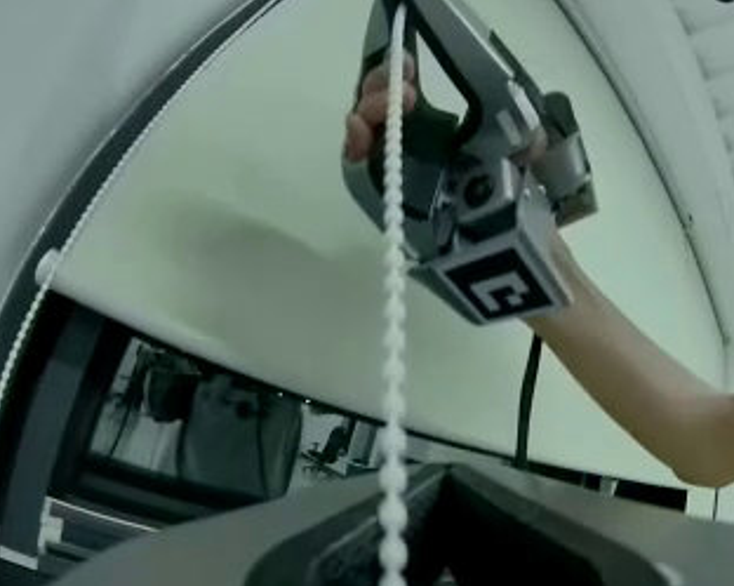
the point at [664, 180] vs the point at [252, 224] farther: point at [664, 180]
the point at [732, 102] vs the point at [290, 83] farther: point at [732, 102]
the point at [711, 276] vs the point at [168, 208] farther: point at [711, 276]
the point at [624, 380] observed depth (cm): 21.9
